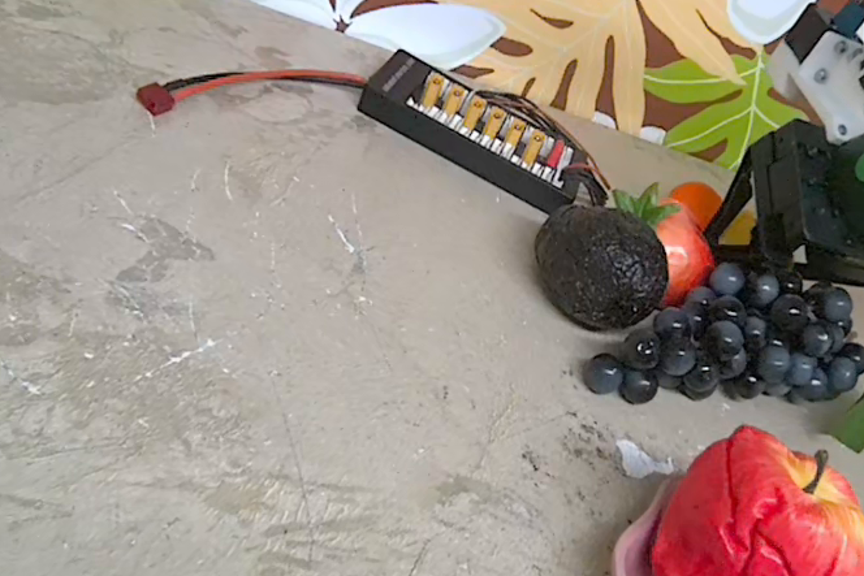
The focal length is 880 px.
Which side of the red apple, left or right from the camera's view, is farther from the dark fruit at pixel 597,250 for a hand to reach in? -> right
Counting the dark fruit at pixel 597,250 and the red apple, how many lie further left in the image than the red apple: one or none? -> one
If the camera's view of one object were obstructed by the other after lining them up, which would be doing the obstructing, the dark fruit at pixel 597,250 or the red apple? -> the red apple
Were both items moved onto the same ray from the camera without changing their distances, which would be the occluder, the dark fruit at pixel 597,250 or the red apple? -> the red apple
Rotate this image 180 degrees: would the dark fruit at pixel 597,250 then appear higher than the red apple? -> no
